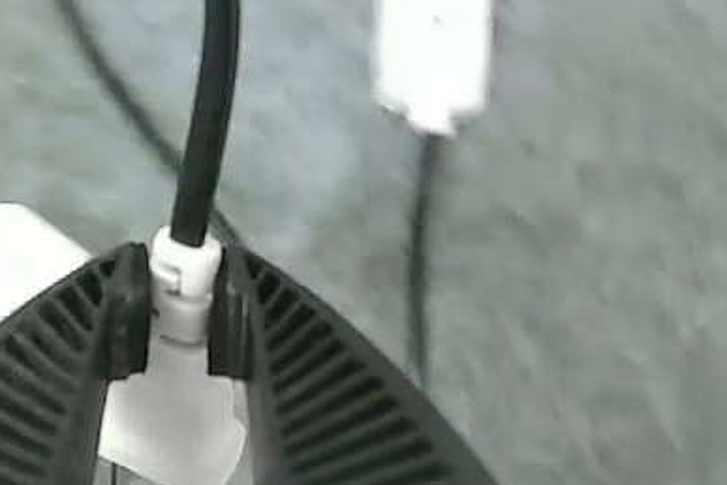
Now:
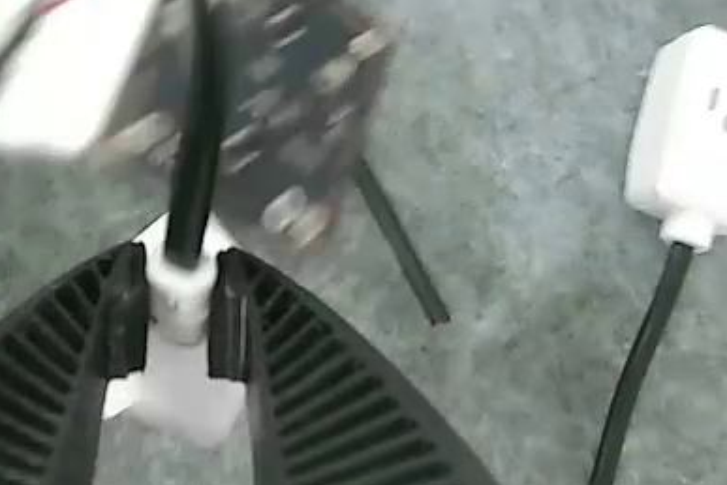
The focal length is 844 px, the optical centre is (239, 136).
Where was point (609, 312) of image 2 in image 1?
[393, 204]
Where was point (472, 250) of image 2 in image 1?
[266, 180]
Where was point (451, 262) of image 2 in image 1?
[250, 193]
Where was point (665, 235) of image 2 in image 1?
[417, 128]
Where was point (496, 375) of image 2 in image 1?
[309, 280]
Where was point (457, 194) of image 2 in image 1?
[240, 140]
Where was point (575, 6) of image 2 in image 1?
out of view
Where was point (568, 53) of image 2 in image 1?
out of view
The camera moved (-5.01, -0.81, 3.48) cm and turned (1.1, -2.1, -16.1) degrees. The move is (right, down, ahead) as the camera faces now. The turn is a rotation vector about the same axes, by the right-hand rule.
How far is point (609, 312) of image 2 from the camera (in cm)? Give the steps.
Match in image 1: (393, 204)
Lens distortion: small
Corrected for the turn = (393, 204) rotated by (-1.1, 2.1, 16.1) degrees = (398, 265)
Shift in x = 398 - 609 = -211 px
Pixels from centre = 398 - 239 = 159 px
Depth = (focal length · move right - pixels from centre · move ahead) / shift = (844 · (-5.01) - 159 · 3.48) / (-211) = (-4228.44 - 553.32) / (-211) = -4781.76 / (-211) = 22.7 cm
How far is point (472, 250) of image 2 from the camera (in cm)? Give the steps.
Match in image 1: (266, 180)
Lens distortion: small
Corrected for the turn = (266, 180) rotated by (-1.1, 2.1, 16.1) degrees = (281, 206)
Shift in x = 281 - 472 = -191 px
Pixels from centre = 281 - 239 = 42 px
Depth = (focal length · move right - pixels from centre · move ahead) / shift = (844 · (-5.01) - 42 · 3.48) / (-191) = (-4228.44 - 146.16) / (-191) = -4374.6 / (-191) = 22.9 cm
